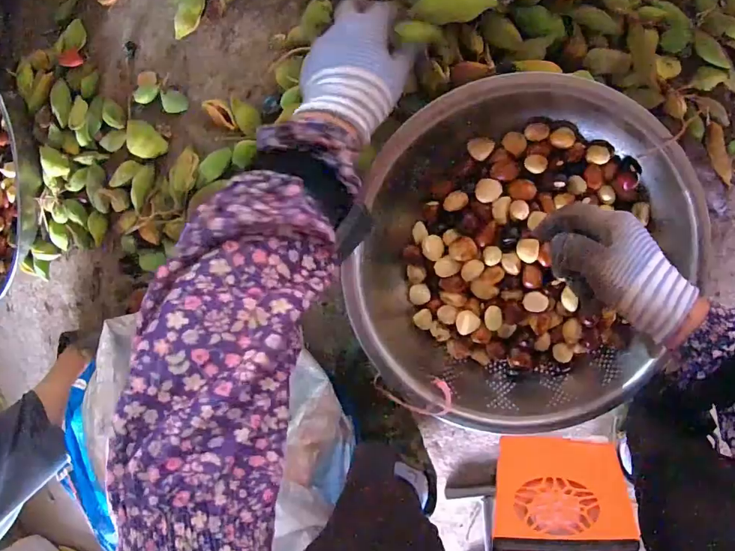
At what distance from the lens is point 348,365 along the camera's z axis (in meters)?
0.534

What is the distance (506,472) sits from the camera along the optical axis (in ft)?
0.879

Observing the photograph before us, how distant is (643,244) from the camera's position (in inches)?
11.35

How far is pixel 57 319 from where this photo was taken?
634mm

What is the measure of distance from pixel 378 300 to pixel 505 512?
11.11 inches

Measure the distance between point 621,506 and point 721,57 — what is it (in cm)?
47.1

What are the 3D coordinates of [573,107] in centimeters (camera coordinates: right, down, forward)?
(19.1, -16.2, 38.5)

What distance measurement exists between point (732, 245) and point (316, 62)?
51.2 centimetres

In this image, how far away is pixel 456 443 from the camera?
23.00 inches

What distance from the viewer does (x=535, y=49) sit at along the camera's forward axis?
1.253 feet

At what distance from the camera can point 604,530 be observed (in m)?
0.204

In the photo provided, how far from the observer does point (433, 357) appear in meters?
0.490

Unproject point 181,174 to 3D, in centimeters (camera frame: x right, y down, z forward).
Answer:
(-21.7, -11.5, 49.6)

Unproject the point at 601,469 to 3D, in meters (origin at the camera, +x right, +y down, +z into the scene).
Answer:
(0.150, 0.128, 0.255)

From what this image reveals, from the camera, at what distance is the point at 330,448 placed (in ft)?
1.596
